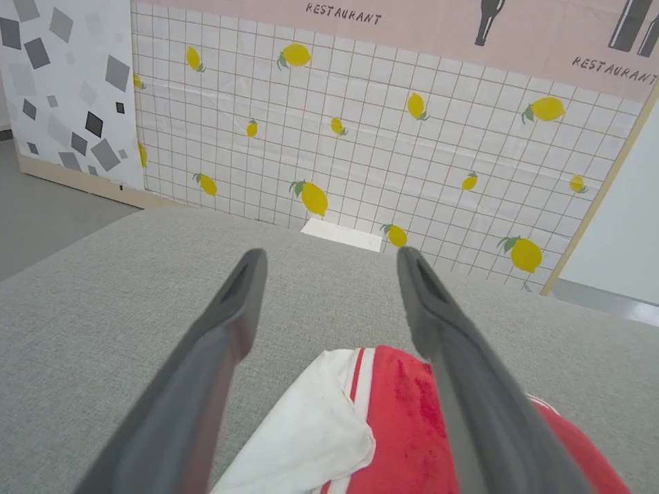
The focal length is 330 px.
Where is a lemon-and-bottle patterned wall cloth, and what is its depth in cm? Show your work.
Position in the image: (419, 122)
Edges: (143, 146), (622, 146)
Apparent size = 622 - 143 = 479 px
Physical size: about 125.3 cm
Depth = focal length * physical size / apparent size = 330 * 125.3 / 479 = 86.3 cm
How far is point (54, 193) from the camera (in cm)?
114.8
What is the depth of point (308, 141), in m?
0.89
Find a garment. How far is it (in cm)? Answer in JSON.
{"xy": [349, 436], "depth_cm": 20.4}
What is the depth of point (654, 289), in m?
1.00
